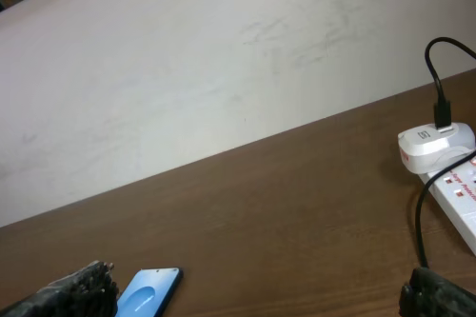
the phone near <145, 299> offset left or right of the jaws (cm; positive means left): 13.5
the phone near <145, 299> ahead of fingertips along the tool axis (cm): 18.4
